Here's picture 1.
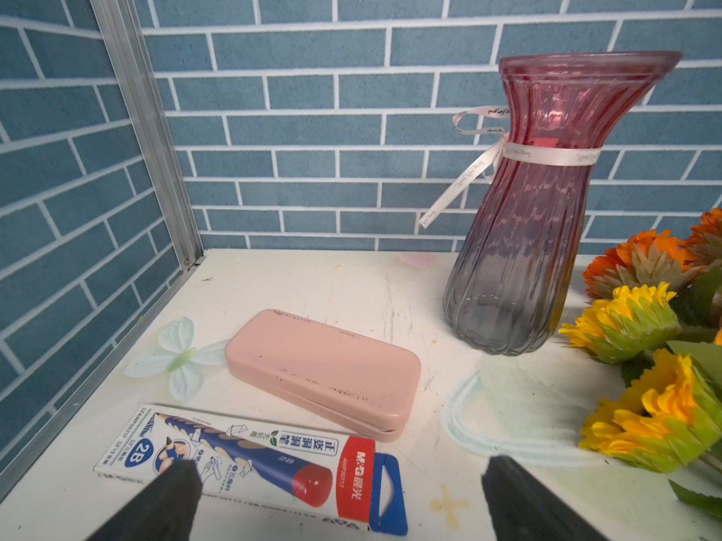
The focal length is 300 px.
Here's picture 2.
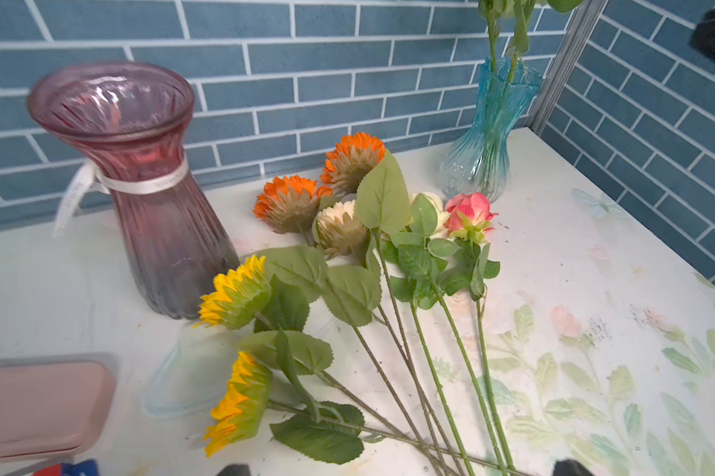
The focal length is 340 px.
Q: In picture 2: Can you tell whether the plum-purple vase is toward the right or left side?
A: left
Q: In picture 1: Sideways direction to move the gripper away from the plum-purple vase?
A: left
